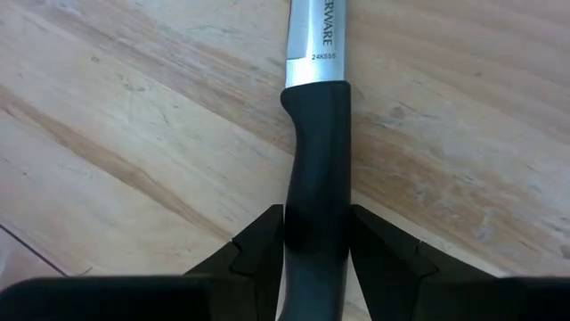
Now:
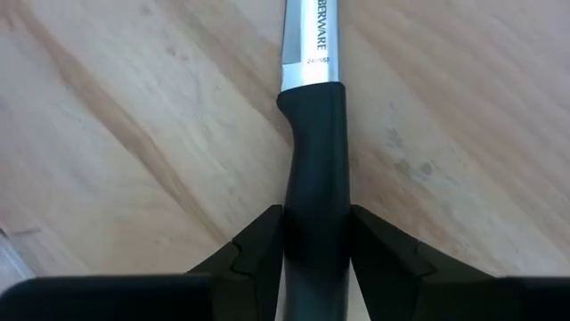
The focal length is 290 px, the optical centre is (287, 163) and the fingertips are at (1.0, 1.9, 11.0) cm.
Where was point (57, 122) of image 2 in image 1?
[68, 178]
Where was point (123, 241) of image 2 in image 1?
[153, 261]
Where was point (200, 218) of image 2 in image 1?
[208, 227]
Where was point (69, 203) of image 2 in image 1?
[103, 241]
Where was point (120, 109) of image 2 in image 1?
[108, 151]
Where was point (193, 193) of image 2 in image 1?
[194, 207]
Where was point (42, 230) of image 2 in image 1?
[93, 267]
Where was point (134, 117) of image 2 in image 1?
[121, 155]
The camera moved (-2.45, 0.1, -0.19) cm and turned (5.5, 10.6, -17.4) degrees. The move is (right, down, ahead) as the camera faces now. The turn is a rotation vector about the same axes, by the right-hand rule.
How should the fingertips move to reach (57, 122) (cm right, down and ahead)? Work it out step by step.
In image 1: (68, 178)
Lens distortion: small
With the camera's turn undone = (68, 178) rotated by (-5.5, -10.6, 17.4) degrees = (-28, 123)
Disparity in x = -28 - 57 = -85 px
Pixels from centre = -28 - 287 = -315 px
Depth = (focal length × move right - pixels from centre × move ahead) / disparity = (290 × (-2.45) - (-315) × (-0.19)) / (-85) = (-710.5 - 59.85) / (-85) = -770.35 / (-85) = 9.1 cm
Right of the camera = (x - centre x) × depth / focal length = (57 - 287) × 9.1 / 290 = -7.2 cm
Down from the camera = (y - centre y) × depth / focal length = (122 - 163) × 9.1 / 290 = -1.3 cm
Offset = (right, down, depth) - fingertips = (-7.2, -1.3, 9.1) - (1.0, 1.9, 11.0) = (-8.2, -3.2, -1.9) cm
Between the fingers? no
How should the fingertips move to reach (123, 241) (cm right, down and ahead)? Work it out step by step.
In image 1: (153, 261)
Lens distortion: small
With the camera's turn undone = (153, 261) rotated by (-5.5, -10.6, 17.4) degrees = (42, 246)
Disparity in x = 42 - 123 = -81 px
Pixels from centre = 42 - 287 = -245 px
Depth = (focal length × move right - pixels from centre × move ahead) / disparity = (290 × (-2.45) - (-245) × (-0.19)) / (-81) = (-710.5 - 46.55) / (-81) = -757.05 / (-81) = 9.3 cm
Right of the camera = (x - centre x) × depth / focal length = (123 - 287) × 9.3 / 290 = -5.3 cm
Down from the camera = (y - centre y) × depth / focal length = (241 - 163) × 9.3 / 290 = 2.5 cm
Offset = (right, down, depth) - fingertips = (-5.3, 2.5, 9.3) - (1.0, 1.9, 11.0) = (-6.3, 0.6, -1.7) cm
Between the fingers? no
